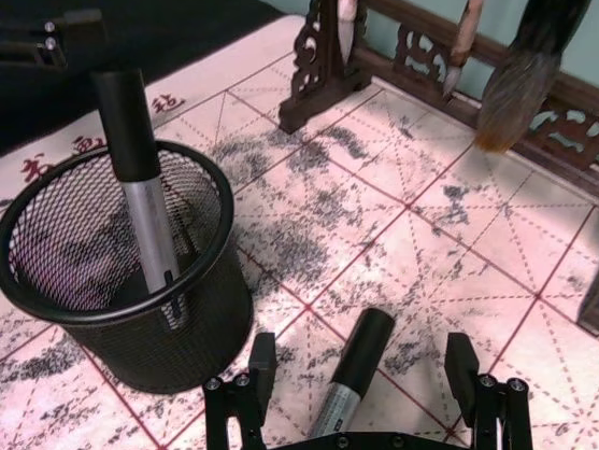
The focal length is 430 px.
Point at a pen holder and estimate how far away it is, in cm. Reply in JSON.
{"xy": [183, 331], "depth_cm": 17.3}
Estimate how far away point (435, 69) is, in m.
0.271
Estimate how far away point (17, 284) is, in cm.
15.1
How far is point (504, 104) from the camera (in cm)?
21.7
